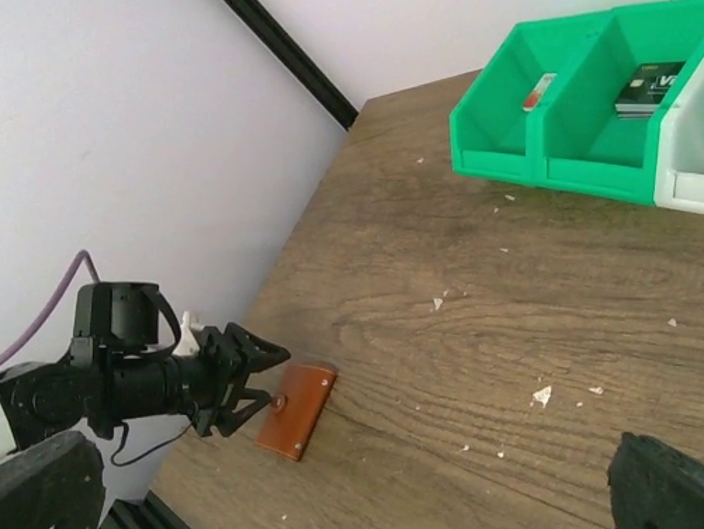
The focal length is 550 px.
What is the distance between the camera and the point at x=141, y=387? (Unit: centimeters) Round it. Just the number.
49
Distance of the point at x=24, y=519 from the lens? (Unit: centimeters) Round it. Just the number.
7
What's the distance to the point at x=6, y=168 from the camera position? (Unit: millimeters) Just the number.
675
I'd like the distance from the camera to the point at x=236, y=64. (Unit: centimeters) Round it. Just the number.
88
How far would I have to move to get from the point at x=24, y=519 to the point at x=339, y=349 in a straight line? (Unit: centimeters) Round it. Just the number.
57
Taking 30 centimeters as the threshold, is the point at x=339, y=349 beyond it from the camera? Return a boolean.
true
